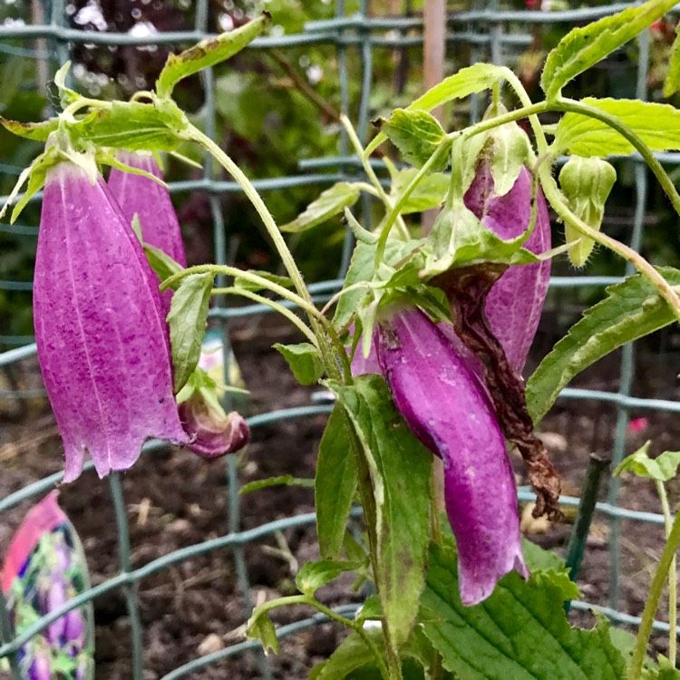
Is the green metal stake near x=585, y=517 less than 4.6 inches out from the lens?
no
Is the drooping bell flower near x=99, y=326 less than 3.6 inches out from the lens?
no
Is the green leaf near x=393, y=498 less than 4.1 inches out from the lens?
no
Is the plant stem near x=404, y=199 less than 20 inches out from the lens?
yes
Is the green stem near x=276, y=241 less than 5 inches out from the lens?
no
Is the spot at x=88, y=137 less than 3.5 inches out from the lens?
no
